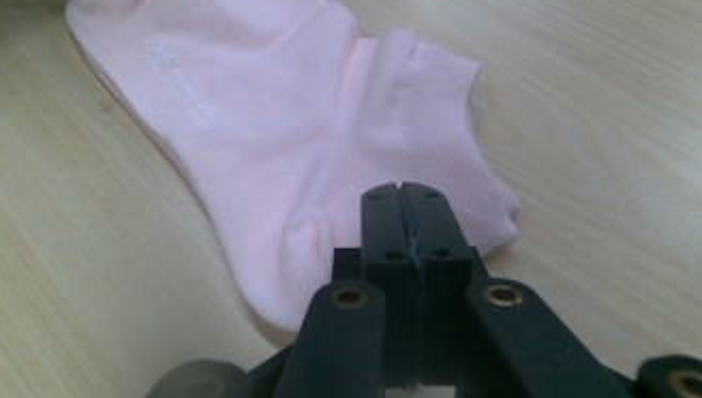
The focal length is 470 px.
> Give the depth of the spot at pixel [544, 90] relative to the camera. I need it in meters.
About 0.161 meters.
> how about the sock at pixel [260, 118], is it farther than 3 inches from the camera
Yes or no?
Yes.
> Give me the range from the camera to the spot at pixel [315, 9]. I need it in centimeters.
About 16.7 centimeters.
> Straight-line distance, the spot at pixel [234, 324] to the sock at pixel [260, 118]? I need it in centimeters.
About 5.9 centimeters.
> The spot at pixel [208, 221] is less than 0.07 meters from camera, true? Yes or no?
No.
